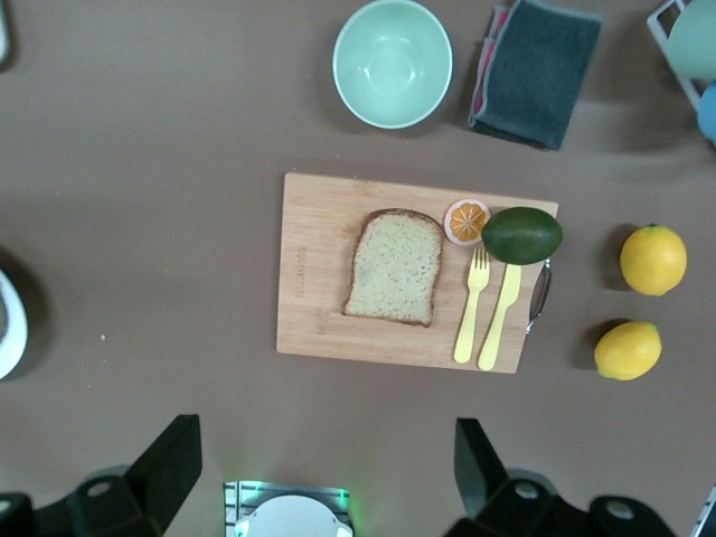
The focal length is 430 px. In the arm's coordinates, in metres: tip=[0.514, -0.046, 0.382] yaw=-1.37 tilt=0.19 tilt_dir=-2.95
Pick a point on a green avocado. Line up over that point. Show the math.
Green avocado: pixel (520, 235)
Going straight down, the gripper lands at: (348, 225)
Gap right in the image ~ 0.187 m
Gap up in the image ~ 0.000 m
Image right, in the arm's axes = (cos(yaw), sin(yaw)) = (cos(-1.37), sin(-1.37)) = (0.199, -0.980)
Image up, in the arm's axes = (-sin(yaw), cos(yaw)) = (0.980, 0.199)
Move = gap right * image right + gap up * image up = 0.187 * (0.199, -0.980) + 0.000 * (0.980, 0.199) = (0.037, -0.183) m
Goal = tip + move = (0.514, -0.046) + (0.037, -0.183) = (0.551, -0.229) m
Distance to move = sqrt(0.037**2 + (-0.183)**2) = 0.187 m
Lined up already (within 0.02 m)? 0.187 >= 0.02, so no
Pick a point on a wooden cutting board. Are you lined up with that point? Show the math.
Wooden cutting board: pixel (327, 209)
Going straight down, the gripper lands at: (348, 225)
Gap right in the image ~ -0.026 m
Gap up in the image ~ 0.020 m
Image right, in the arm's axes = (cos(yaw), sin(yaw)) = (cos(-1.37), sin(-1.37)) = (0.199, -0.980)
Image up, in the arm's axes = (-sin(yaw), cos(yaw)) = (0.980, 0.199)
Move = gap right * image right + gap up * image up = -0.026 * (0.199, -0.980) + 0.020 * (0.980, 0.199) = (0.014, 0.029) m
Goal = tip + move = (0.514, -0.046) + (0.014, 0.029) = (0.528, -0.017) m
Distance to move = sqrt(0.014**2 + 0.029**2) = 0.032 m
Lined up (within 0.02 m)? 0.032 >= 0.02, so no
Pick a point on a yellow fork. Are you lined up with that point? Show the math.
Yellow fork: pixel (478, 276)
Going straight down, the gripper lands at: (348, 225)
Gap right in the image ~ 0.158 m
Gap up in the image ~ -0.064 m
Image right, in the arm's axes = (cos(yaw), sin(yaw)) = (cos(-1.37), sin(-1.37)) = (0.199, -0.980)
Image up, in the arm's axes = (-sin(yaw), cos(yaw)) = (0.980, 0.199)
Move = gap right * image right + gap up * image up = 0.158 * (0.199, -0.980) + (-0.064) * (0.980, 0.199) = (-0.031, -0.168) m
Goal = tip + move = (0.514, -0.046) + (-0.031, -0.168) = (0.483, -0.214) m
Distance to move = sqrt((-0.031)**2 + (-0.168)**2) = 0.171 m
Lined up (within 0.02 m)? 0.171 >= 0.02, so no
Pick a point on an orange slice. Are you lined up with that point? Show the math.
Orange slice: pixel (468, 215)
Going straight down, the gripper lands at: (348, 225)
Gap right in the image ~ 0.142 m
Gap up in the image ~ 0.012 m
Image right, in the arm's axes = (cos(yaw), sin(yaw)) = (cos(-1.37), sin(-1.37)) = (0.199, -0.980)
Image up, in the arm's axes = (-sin(yaw), cos(yaw)) = (0.980, 0.199)
Move = gap right * image right + gap up * image up = 0.142 * (0.199, -0.980) + 0.012 * (0.980, 0.199) = (0.040, -0.137) m
Goal = tip + move = (0.514, -0.046) + (0.040, -0.137) = (0.554, -0.183) m
Distance to move = sqrt(0.040**2 + (-0.137)**2) = 0.143 m
Lined up (within 0.02 m)? 0.143 >= 0.02, so no
